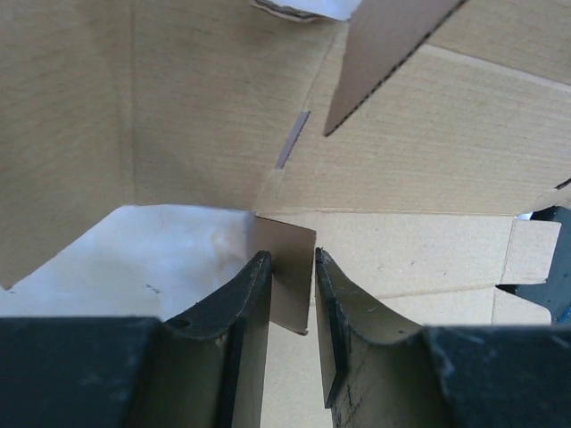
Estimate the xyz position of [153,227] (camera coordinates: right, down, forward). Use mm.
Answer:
(-58, 6, 147)

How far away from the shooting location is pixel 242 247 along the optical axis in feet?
0.54

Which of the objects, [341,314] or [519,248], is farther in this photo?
[519,248]

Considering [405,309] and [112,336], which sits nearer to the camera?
[112,336]

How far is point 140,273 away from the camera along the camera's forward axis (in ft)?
0.48

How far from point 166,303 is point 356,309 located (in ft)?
0.32

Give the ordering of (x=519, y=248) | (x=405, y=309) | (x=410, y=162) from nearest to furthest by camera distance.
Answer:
(x=410, y=162) < (x=405, y=309) < (x=519, y=248)

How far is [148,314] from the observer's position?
0.15 m

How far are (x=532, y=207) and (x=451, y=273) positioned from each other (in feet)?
0.26

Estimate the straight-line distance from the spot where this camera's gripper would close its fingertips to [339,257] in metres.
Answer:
0.05

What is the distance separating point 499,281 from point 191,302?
8.34 inches

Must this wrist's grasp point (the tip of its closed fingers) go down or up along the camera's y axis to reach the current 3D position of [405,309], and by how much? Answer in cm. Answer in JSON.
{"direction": "down", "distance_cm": 3.8}

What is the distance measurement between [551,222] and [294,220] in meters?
0.22

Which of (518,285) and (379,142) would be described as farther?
(518,285)

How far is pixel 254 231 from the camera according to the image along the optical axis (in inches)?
6.33

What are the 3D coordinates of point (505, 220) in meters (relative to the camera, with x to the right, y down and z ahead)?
(0.151, 0.004, 0.243)

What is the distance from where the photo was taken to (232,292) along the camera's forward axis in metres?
0.10

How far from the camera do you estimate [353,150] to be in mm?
155

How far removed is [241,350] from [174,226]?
89 mm

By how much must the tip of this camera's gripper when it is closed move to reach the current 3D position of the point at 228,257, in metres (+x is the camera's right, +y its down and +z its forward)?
(-0.029, 0.001, 0.012)

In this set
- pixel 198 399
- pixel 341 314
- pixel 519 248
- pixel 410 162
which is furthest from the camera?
pixel 519 248

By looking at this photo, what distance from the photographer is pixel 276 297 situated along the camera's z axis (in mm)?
154

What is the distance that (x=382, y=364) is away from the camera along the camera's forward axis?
0.05m

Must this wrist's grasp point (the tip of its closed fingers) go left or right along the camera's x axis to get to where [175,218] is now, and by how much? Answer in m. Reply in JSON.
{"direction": "left", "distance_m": 0.051}

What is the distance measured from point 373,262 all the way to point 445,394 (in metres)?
0.17

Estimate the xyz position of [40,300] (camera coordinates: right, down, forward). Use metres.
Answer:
(-0.095, 0.033, 0.131)

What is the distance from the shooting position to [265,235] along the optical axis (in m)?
0.16
